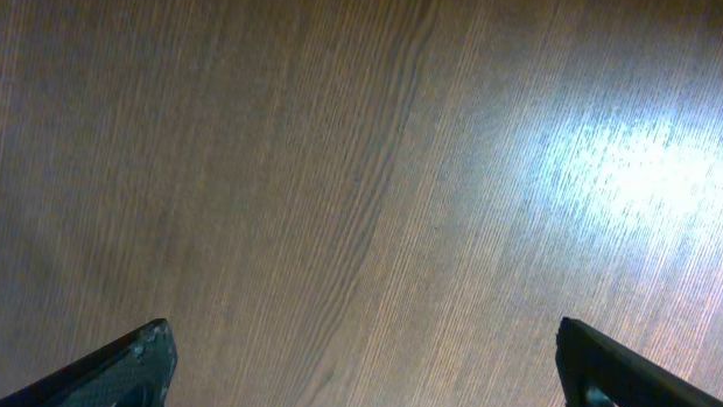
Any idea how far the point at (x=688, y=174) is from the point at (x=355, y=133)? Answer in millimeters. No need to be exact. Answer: 261 millimetres
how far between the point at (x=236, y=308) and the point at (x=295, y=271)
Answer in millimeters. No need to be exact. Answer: 55 millimetres
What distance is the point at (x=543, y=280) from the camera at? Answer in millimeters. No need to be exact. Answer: 299 millimetres
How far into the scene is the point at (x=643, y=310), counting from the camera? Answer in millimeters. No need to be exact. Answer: 306 millimetres
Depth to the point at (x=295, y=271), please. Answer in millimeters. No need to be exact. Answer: 288 millimetres
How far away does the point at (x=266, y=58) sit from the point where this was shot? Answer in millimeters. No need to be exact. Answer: 269 millimetres
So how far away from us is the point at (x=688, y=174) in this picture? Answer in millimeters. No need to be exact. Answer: 295 millimetres
